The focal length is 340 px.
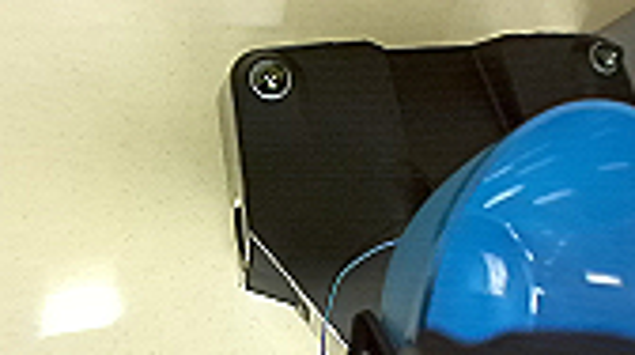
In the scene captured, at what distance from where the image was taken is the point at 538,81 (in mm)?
542

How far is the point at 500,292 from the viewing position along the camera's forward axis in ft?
0.577

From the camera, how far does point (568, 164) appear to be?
0.160m

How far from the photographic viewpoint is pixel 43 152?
692 mm

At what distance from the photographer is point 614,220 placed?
0.539 feet

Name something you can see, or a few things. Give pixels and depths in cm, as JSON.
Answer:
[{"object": "bright blue bowl", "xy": [534, 236], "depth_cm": 17.7}]

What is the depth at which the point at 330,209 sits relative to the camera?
42.1cm

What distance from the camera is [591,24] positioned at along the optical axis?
952mm

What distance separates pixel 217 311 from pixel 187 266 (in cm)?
11.1

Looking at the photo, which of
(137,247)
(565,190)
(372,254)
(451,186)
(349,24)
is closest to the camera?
(451,186)

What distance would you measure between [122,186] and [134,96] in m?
0.193

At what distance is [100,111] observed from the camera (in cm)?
71.2

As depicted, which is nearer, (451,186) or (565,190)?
(451,186)

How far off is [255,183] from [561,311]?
321 millimetres

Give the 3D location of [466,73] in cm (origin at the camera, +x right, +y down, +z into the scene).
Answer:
(24.6, -17.2, 56.5)

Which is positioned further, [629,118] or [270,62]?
[270,62]

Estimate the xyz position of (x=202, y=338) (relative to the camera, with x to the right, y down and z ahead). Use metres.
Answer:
(-0.232, 0.324, 0.690)

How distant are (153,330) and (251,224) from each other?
0.451 m
